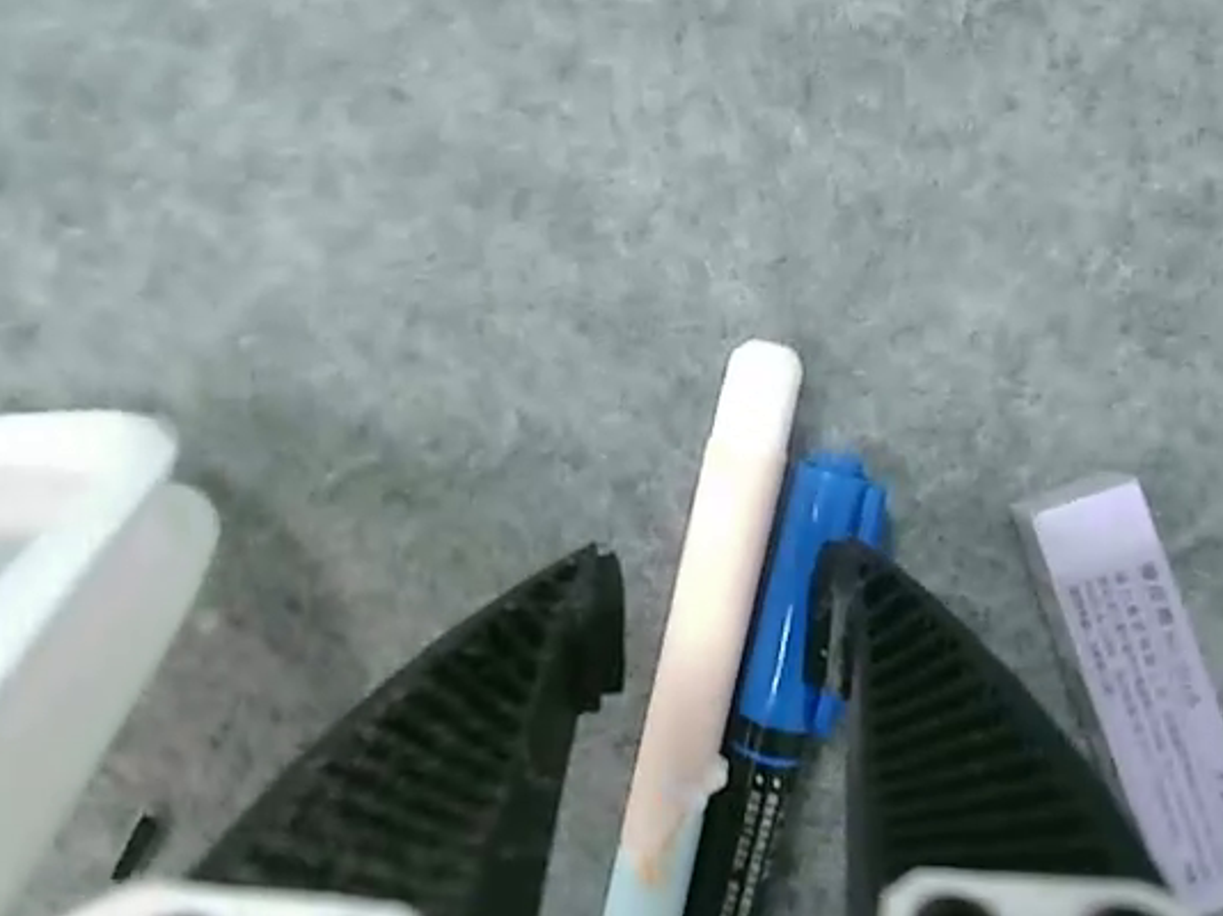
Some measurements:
> How far from the pale pen at (713, 502) is the lilac eraser block at (1137, 685) in centimetres? Reply in plain English.
The distance from the lilac eraser block to the pale pen is 6.3 cm.
> Find the true width of the lilac eraser block. (in centimetres) Reply in plain English.
The real-world width of the lilac eraser block is close to 1.6 cm.
> Depth reading at the lilac eraser block in centimetres? Reply in plain English.
The z-distance from the camera to the lilac eraser block is 14.1 cm.
> Checking: how far is the table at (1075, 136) from my camera right now in centimetres? Reply in plain English.
From the viewpoint of this photo, the table is 15.0 cm away.
> what's the real distance the blue marker at (800, 594) to the table
(in centimetres) Reply in plain English.
The 3D distance between the blue marker and the table comes to 7.7 cm.
